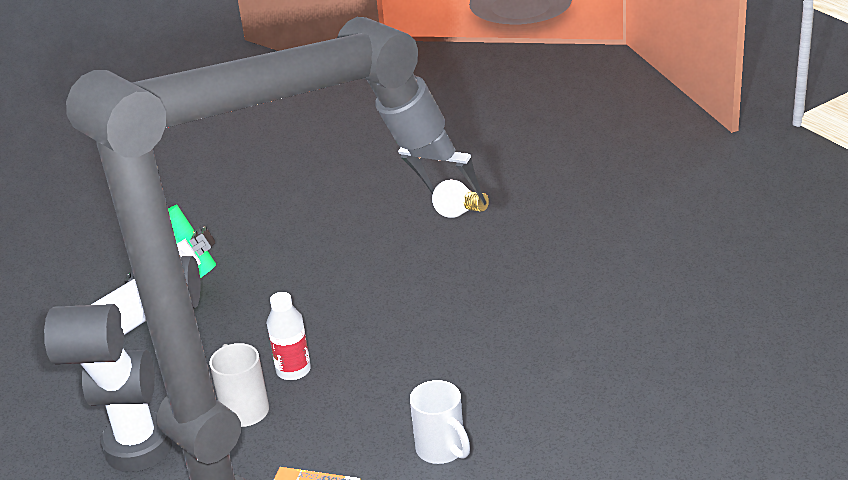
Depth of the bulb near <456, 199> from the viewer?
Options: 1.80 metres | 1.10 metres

1.80 metres

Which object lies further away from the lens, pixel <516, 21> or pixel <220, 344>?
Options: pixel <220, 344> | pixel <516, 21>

pixel <516, 21>

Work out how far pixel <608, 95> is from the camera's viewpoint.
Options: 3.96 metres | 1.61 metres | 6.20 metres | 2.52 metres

2.52 metres

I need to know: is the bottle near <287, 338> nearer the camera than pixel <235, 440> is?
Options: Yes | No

No

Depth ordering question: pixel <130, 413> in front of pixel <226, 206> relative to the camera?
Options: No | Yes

Yes

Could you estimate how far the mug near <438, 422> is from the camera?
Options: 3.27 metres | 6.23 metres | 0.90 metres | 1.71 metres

1.71 metres

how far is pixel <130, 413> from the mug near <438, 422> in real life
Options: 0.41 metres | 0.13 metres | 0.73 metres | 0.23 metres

0.41 metres

